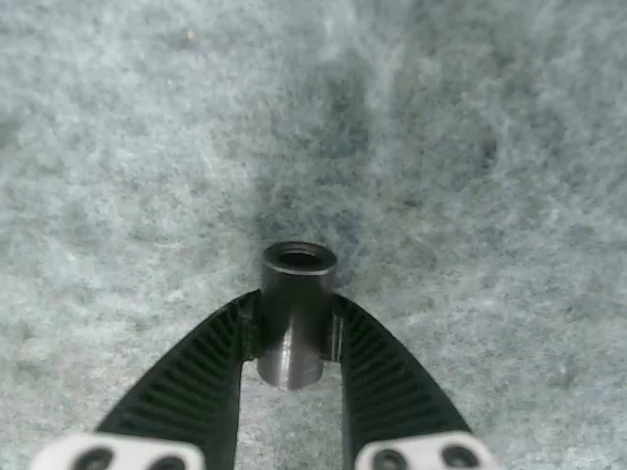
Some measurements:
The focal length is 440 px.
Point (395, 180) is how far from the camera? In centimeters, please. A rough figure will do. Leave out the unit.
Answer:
11
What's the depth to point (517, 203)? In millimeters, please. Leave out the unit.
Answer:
115
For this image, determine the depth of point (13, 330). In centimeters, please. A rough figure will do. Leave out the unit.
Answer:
14
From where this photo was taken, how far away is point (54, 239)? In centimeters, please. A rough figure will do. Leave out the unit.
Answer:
12
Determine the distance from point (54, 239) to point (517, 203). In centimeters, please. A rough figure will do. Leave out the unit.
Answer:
13
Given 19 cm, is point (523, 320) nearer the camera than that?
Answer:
Yes
